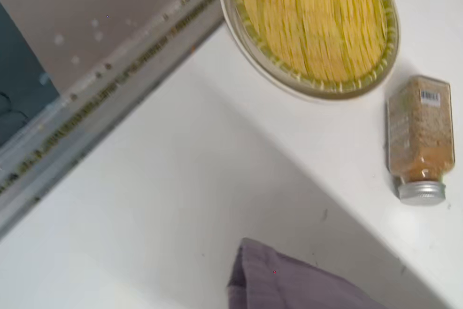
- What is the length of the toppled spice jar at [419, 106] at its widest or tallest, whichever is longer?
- Approximately 11.8 centimetres.
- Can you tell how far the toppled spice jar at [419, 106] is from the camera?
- Approximately 30.4 centimetres.
